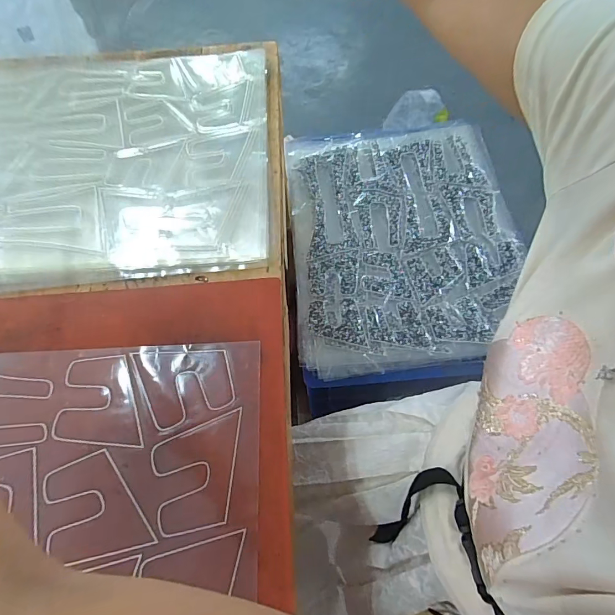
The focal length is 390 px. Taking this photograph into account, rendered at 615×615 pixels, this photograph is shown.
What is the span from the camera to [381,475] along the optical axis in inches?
21.44

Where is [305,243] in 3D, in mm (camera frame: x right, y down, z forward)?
(-4, -132, 809)

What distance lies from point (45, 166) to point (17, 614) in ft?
2.195

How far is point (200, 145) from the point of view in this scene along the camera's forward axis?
61.7cm

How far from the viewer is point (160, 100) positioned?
66.0 cm

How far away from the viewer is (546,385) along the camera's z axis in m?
0.253

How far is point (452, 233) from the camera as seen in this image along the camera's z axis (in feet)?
2.619

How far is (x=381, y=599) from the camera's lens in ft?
1.621

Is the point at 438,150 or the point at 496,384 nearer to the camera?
the point at 496,384

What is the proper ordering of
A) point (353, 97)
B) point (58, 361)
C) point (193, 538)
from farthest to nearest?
1. point (353, 97)
2. point (58, 361)
3. point (193, 538)

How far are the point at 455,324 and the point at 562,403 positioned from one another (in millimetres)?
487

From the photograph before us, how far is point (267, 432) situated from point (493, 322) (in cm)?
47.7

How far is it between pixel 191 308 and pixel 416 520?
37.4 cm

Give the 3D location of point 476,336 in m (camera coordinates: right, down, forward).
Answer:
(0.301, 0.052, 0.700)

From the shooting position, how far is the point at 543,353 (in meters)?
0.259

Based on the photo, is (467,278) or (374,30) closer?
(467,278)

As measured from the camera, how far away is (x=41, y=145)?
2.067ft

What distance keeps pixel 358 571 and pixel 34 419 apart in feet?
1.532

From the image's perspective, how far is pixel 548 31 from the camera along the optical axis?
0.269m

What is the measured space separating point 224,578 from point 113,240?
43.3cm

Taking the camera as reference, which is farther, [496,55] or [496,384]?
[496,55]

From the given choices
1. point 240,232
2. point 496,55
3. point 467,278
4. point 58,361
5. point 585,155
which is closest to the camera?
point 585,155

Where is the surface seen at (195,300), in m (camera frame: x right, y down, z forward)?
(-0.144, -0.010, 0.504)
